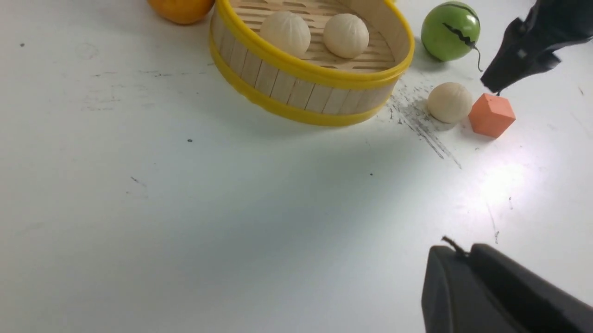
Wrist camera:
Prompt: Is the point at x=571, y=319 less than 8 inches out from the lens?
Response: Yes

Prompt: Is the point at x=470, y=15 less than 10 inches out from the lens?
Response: No

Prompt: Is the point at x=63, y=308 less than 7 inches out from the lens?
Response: No

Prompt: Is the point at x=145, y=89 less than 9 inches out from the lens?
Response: No

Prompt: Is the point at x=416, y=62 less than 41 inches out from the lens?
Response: Yes

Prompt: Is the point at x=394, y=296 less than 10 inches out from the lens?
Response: No

